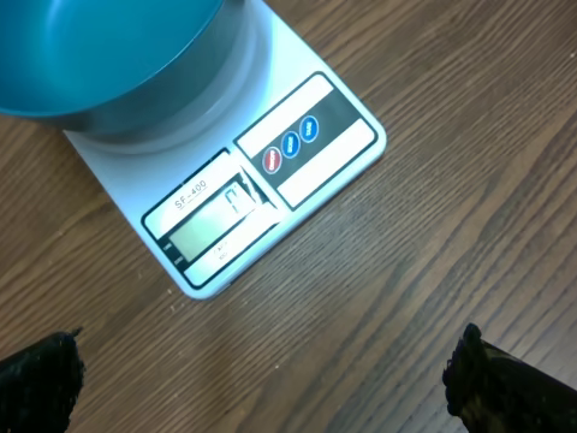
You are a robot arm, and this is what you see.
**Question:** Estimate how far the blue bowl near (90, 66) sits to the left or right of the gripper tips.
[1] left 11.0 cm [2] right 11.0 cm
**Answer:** [1] left 11.0 cm

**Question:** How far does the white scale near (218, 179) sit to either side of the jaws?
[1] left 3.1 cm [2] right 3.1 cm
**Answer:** [1] left 3.1 cm

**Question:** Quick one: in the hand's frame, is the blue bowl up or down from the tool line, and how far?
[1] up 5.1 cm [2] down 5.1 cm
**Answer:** [1] up 5.1 cm

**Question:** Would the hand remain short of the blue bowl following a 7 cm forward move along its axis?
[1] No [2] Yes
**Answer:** [2] Yes

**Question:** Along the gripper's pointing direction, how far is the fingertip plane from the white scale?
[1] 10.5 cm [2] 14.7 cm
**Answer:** [2] 14.7 cm

